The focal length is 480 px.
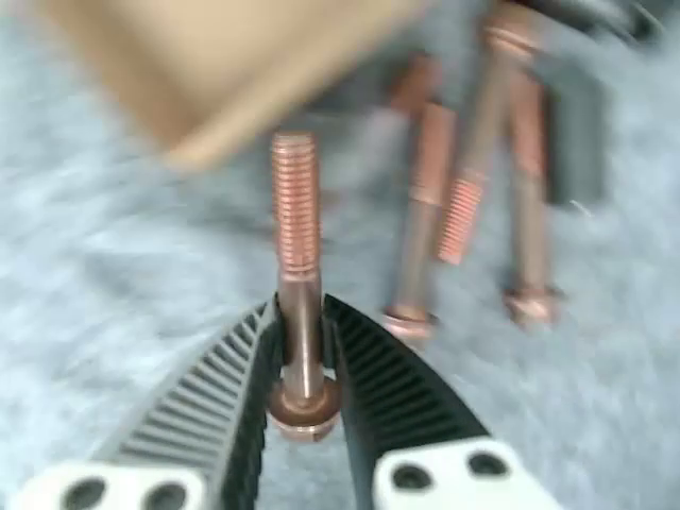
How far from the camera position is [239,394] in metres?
0.092

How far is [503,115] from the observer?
0.147 metres

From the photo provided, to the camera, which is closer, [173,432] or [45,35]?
[173,432]

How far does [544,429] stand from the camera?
0.177m

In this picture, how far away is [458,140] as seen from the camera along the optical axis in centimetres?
15.5

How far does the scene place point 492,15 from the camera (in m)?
0.136

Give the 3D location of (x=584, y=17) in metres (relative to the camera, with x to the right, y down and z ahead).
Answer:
(0.068, -0.067, 0.134)

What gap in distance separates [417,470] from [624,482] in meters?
0.154

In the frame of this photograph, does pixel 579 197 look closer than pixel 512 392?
Yes

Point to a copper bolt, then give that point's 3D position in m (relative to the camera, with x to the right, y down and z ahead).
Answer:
[295, 203], at (-0.010, -0.013, 0.113)

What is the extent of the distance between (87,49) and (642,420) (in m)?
0.215

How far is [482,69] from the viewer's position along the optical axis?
0.142m

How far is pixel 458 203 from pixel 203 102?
87 mm

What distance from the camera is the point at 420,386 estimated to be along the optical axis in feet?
0.309

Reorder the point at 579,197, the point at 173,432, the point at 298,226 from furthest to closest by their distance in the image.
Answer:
the point at 579,197
the point at 298,226
the point at 173,432

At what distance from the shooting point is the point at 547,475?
0.595 ft

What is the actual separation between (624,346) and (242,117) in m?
0.151

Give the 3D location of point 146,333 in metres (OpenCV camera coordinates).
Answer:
(-0.068, 0.027, 0.171)

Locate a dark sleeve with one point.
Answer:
[574, 139]
